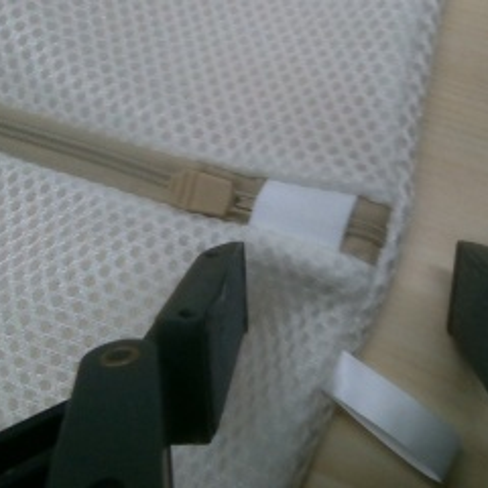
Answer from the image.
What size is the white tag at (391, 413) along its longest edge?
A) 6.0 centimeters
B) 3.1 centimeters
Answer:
B)
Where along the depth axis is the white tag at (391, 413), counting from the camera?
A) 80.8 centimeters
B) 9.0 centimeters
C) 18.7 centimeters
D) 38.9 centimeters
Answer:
B)
